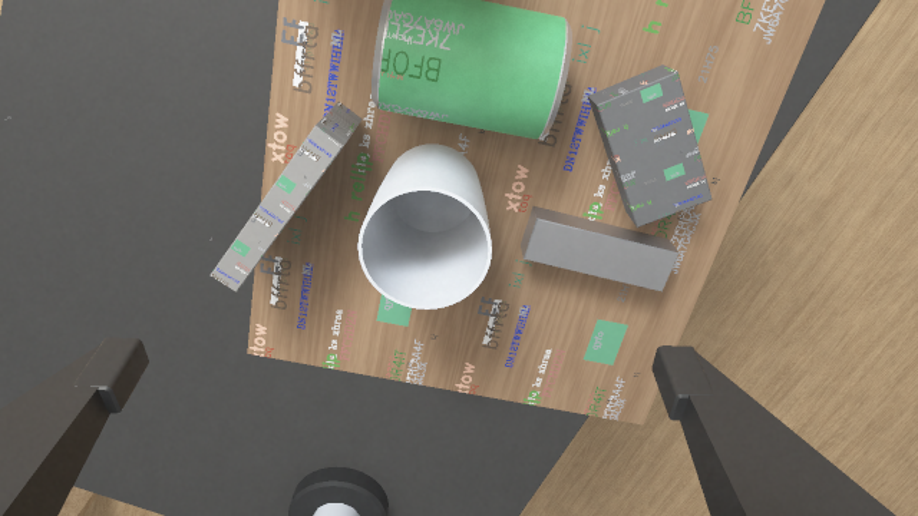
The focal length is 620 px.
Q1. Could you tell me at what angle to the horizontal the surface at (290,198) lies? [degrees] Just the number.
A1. 0

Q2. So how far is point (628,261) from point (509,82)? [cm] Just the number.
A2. 17.0

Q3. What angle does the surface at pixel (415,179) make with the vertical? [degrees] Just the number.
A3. 1

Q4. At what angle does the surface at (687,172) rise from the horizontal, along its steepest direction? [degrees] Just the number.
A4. 0

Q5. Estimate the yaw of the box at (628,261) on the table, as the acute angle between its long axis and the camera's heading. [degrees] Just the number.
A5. 76

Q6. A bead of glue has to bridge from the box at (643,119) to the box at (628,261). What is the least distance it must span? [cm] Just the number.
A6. 1.3

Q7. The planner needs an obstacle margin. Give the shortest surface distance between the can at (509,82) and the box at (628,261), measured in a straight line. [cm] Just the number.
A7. 6.0

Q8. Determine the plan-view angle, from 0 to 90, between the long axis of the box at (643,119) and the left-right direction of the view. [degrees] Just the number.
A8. 67

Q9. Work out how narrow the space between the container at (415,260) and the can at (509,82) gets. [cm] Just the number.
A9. 2.3

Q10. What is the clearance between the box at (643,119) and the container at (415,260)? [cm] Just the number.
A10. 8.9

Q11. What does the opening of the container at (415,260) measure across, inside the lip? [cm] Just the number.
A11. 7.2

